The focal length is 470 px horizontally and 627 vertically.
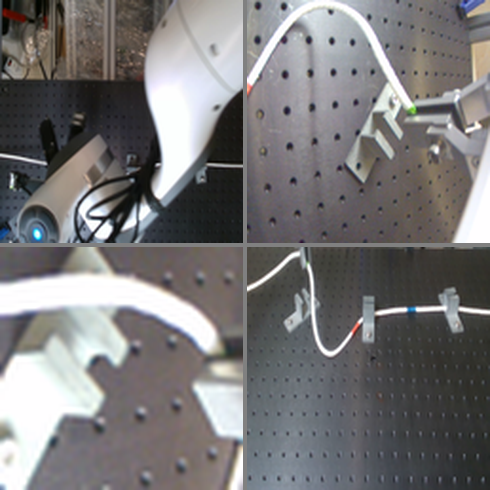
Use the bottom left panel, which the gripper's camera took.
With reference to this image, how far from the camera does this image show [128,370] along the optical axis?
0.230 meters

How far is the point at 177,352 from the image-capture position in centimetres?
24.9

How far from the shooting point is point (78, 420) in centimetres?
21.2

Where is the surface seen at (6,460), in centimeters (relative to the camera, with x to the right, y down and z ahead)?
(-4.6, 2.8, 18.4)

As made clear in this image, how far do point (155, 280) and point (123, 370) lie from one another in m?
0.041

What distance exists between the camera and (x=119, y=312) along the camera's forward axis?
22.7 centimetres

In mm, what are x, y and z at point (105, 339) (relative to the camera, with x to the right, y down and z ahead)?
(-6, -9, 189)

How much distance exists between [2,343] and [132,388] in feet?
0.227

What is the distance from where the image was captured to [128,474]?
0.748 ft

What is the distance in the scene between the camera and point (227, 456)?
0.890 ft

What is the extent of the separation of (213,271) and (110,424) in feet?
0.319

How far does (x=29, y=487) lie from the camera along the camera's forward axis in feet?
0.645

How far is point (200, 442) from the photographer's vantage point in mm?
258

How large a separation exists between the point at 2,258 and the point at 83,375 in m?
0.052

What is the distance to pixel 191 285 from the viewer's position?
0.257m

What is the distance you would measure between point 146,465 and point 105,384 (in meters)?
0.039

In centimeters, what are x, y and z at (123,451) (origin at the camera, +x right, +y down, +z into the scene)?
(0.1, 3.0, 22.7)

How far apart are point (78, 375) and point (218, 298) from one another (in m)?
0.120
